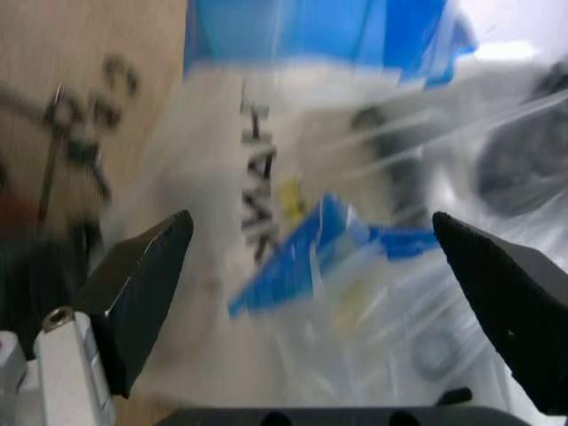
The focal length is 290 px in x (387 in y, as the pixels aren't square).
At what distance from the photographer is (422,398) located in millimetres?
191

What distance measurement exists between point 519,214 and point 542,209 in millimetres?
12

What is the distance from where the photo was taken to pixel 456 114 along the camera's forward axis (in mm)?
229

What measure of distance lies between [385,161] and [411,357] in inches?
5.15

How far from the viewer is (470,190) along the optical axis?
0.716 ft

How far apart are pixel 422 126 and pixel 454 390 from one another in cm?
15.6

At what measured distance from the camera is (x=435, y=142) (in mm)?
246

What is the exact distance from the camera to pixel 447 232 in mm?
106

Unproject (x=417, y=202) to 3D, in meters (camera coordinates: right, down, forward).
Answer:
(0.118, -0.008, 0.249)

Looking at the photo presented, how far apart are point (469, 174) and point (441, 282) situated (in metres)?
0.069

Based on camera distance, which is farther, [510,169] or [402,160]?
[402,160]

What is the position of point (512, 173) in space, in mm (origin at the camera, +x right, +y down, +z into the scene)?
(157, -21, 194)

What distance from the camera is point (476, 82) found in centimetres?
21.8

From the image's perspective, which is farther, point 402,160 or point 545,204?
point 402,160

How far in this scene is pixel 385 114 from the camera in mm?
262

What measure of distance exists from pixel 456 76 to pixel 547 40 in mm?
78

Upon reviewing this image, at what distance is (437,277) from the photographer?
210 millimetres

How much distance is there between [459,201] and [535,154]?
5.1 centimetres

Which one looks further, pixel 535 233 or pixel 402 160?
pixel 402 160

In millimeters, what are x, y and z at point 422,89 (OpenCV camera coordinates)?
(119, -79, 241)

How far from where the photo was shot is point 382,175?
272 mm
